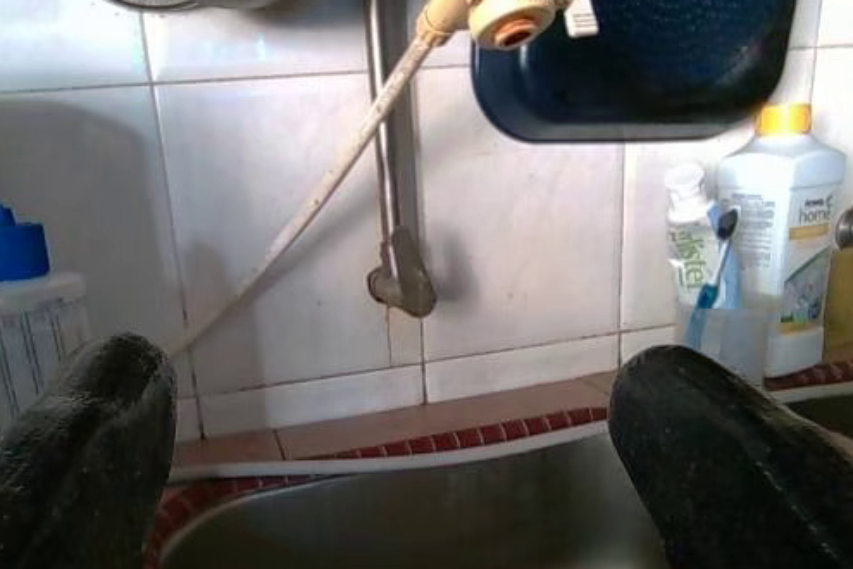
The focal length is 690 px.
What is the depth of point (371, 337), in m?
0.583
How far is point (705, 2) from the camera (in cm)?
53.3
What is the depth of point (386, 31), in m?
0.499
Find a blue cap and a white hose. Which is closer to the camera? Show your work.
Blue cap: pixel (12, 249), depth ~ 33.5 cm
White hose: pixel (419, 50), depth ~ 39.5 cm
Compare the depths: 33.5 < 39.5
Closer: blue cap
